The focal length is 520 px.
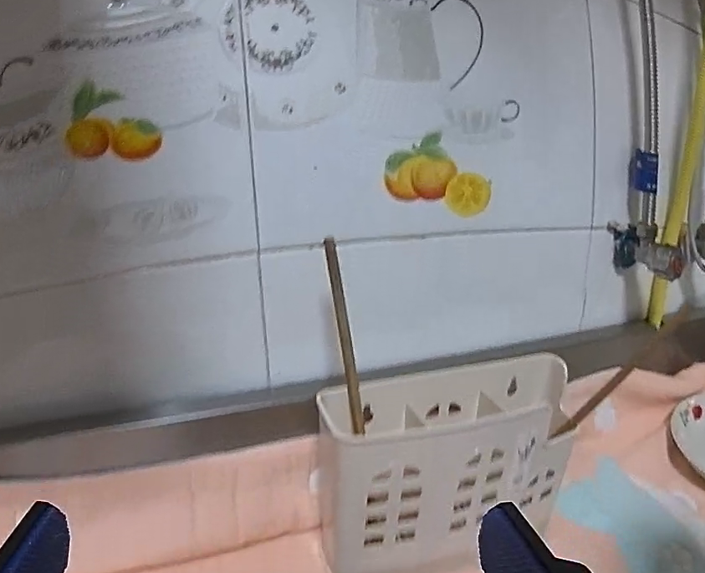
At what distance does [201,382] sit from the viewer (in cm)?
37.8

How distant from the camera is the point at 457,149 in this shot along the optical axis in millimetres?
405

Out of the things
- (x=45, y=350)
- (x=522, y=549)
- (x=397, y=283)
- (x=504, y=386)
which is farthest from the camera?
(x=397, y=283)

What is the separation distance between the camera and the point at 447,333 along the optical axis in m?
0.447

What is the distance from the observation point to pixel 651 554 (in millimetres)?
343

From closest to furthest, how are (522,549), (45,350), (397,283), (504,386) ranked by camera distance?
(522,549), (45,350), (504,386), (397,283)

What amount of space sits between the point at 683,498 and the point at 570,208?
30.6 centimetres

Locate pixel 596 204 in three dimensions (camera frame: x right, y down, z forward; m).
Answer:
(0.247, -0.088, 0.475)

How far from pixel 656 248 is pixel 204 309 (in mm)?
424

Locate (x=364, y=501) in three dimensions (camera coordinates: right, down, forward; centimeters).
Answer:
(1.0, 13.2, 29.9)

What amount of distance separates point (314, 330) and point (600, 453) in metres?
0.340

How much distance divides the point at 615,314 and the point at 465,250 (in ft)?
0.753

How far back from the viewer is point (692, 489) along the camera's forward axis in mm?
417

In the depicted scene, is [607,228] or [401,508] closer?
[401,508]

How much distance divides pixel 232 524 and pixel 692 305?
2.045 feet

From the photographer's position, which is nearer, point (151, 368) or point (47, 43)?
point (47, 43)

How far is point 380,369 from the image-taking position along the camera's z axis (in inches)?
16.96

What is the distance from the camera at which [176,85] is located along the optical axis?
317mm

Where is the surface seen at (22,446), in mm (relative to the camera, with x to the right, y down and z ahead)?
(-242, 112, 309)

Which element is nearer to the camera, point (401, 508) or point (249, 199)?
point (401, 508)

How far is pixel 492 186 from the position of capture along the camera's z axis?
426 millimetres

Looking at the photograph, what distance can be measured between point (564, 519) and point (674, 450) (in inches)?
7.29

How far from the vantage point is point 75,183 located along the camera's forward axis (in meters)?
0.308
